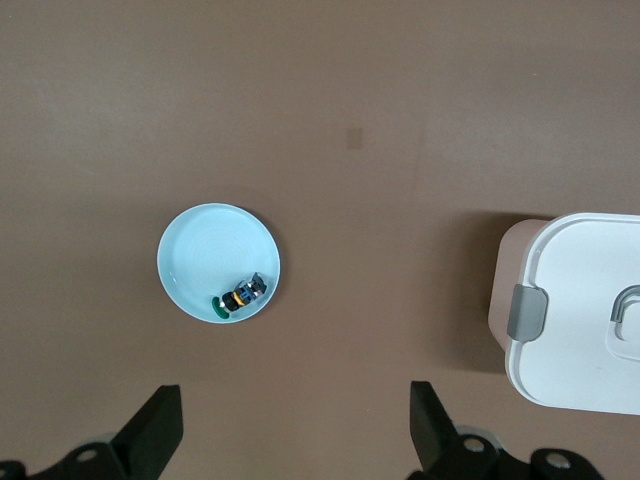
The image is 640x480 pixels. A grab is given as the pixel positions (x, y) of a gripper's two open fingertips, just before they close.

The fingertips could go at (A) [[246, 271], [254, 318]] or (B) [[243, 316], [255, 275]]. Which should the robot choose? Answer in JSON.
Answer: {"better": "A", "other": "too_narrow"}

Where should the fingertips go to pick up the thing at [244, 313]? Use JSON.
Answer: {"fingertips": [[234, 279], [264, 313]]}

